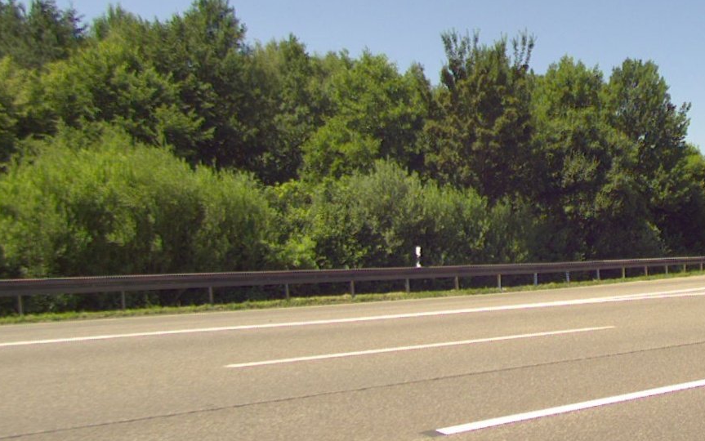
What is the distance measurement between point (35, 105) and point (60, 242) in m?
16.8

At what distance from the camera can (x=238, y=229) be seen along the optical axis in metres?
26.9

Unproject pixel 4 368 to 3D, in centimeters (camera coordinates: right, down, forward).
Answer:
(-360, 151, 930)

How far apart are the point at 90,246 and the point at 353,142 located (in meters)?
14.1

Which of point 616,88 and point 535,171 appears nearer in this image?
point 535,171

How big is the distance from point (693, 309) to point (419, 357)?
25.9 feet

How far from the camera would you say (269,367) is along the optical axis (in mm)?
8900

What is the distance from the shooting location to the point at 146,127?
126 ft

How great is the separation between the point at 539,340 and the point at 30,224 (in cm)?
1579

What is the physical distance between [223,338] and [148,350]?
4.53ft

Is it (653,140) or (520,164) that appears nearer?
(520,164)

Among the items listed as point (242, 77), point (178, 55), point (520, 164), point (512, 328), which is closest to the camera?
point (512, 328)

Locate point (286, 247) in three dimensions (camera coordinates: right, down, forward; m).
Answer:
(-1.99, 0.82, 26.25)

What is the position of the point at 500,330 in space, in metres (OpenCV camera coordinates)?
(2.19, 1.57, 11.83)

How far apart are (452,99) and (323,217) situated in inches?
325

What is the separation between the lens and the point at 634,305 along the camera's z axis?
15.6m

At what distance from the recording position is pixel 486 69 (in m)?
33.5

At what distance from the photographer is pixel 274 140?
44.9 m

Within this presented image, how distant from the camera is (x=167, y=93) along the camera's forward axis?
40.1 meters

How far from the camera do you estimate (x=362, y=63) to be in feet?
120

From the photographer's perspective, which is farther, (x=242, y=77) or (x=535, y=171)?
(x=242, y=77)

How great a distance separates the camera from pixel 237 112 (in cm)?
4397

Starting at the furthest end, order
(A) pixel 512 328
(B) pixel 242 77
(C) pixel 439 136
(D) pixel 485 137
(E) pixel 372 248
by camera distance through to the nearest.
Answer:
(B) pixel 242 77
(C) pixel 439 136
(D) pixel 485 137
(E) pixel 372 248
(A) pixel 512 328
